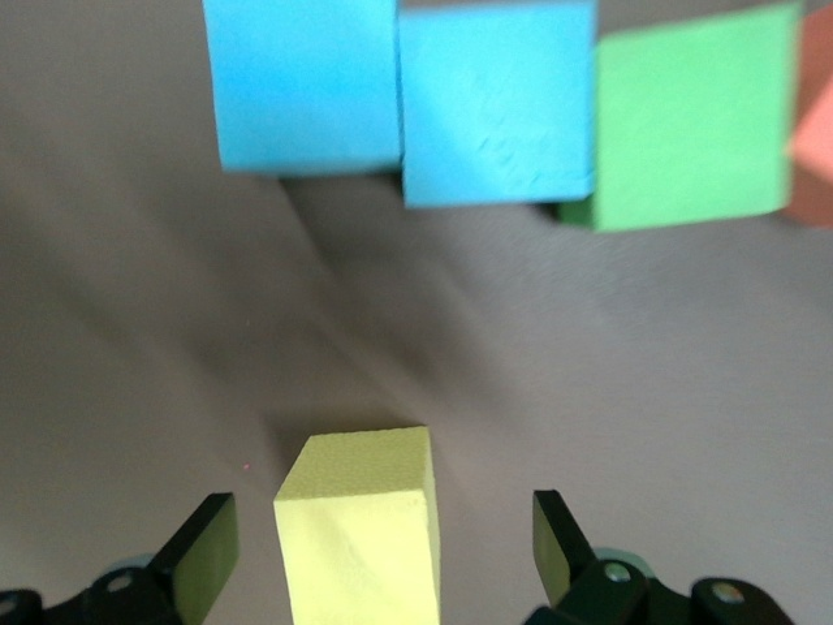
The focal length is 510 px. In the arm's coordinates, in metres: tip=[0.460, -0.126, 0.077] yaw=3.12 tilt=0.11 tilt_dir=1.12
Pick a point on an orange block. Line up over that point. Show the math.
Orange block: pixel (811, 207)
Going straight down, the gripper lands at: (403, 402)
Error right in the picture ≈ 0.162 m
Error up in the picture ≈ 0.092 m
Picture right, in the arm's axes = (cos(yaw), sin(yaw)) = (cos(3.12), sin(3.12)) = (-1.000, 0.022)
Picture up, in the arm's axes = (-sin(yaw), cos(yaw)) = (-0.022, -1.000)
Move = error right × picture right + error up × picture up = 0.162 × (-1.000, 0.022) + 0.092 × (-0.022, -1.000) = (-0.164, -0.088) m
New position = tip + move = (0.460, -0.126) + (-0.164, -0.088) = (0.296, -0.214) m
Distance to move = √((-0.164)² + (-0.088)²) = 0.186 m
Lined up already (within 0.02 m)? 0.186 ≥ 0.02, so no
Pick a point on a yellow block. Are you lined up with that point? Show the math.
Yellow block: pixel (357, 500)
Going straight down, the gripper lands at: (403, 402)
Error right in the picture ≈ -0.013 m
Error up in the picture ≈ -0.013 m
Picture right, in the arm's axes = (cos(yaw), sin(yaw)) = (cos(3.12), sin(3.12)) = (-1.000, 0.022)
Picture up, in the arm's axes = (-sin(yaw), cos(yaw)) = (-0.022, -1.000)
Move = error right × picture right + error up × picture up = -0.013 × (-1.000, 0.022) + (-0.013) × (-0.022, -1.000) = (0.013, 0.013) m
New position = tip + move = (0.460, -0.126) + (0.013, 0.013) = (0.473, -0.113) m
Distance to move = √(0.013² + 0.013²) = 0.018 m
Lined up (within 0.02 m)? 0.018 < 0.02, so yes
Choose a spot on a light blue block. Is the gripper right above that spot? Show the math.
Light blue block: pixel (496, 74)
Going straight down, the gripper lands at: (403, 402)
Error right in the picture ≈ 0.036 m
Error up in the picture ≈ 0.134 m
Picture right, in the arm's axes = (cos(yaw), sin(yaw)) = (cos(3.12), sin(3.12)) = (-1.000, 0.022)
Picture up, in the arm's axes = (-sin(yaw), cos(yaw)) = (-0.022, -1.000)
Move = error right × picture right + error up × picture up = 0.036 × (-1.000, 0.022) + 0.134 × (-0.022, -1.000) = (-0.039, -0.133) m
New position = tip + move = (0.460, -0.126) + (-0.039, -0.133) = (0.421, -0.259) m
Distance to move = √((-0.039)² + (-0.133)²) = 0.139 m
Lined up (within 0.02 m)? 0.139 ≥ 0.02, so no
